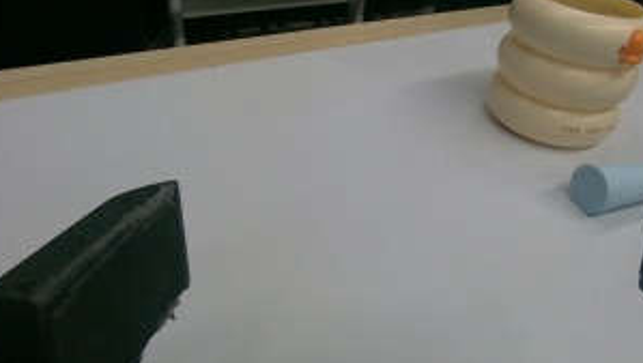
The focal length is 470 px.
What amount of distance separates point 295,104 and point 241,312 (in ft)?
0.62

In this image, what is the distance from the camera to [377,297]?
0.22 metres

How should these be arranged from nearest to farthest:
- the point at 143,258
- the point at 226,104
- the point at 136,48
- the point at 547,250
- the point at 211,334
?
the point at 143,258 < the point at 211,334 < the point at 547,250 < the point at 226,104 < the point at 136,48

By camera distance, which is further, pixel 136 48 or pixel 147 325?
pixel 136 48

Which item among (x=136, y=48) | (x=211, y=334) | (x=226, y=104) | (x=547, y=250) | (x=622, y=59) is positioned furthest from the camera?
(x=136, y=48)

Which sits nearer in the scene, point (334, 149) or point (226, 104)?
point (334, 149)

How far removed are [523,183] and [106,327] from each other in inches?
11.24

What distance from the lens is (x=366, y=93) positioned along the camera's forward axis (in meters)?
0.38

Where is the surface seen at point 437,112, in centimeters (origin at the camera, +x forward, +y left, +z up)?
(36.7, -9.4, 5.5)

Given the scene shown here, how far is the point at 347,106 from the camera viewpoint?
364 mm

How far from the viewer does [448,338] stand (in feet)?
0.68

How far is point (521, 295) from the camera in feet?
0.74

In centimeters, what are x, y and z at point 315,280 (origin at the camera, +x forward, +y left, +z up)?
(22.8, 0.3, -4.8)

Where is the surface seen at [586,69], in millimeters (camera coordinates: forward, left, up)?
(293, -177, 75)

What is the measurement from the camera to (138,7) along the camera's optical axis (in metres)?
1.36

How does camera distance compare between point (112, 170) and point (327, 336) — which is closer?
point (327, 336)

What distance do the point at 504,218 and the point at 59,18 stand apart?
1.46m

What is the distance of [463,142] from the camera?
335 mm

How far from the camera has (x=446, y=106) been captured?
0.38 metres

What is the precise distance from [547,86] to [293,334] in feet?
0.78

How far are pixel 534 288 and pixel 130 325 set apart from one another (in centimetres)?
21.1

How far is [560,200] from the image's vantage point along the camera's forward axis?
0.944 ft

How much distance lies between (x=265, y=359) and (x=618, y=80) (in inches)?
11.18
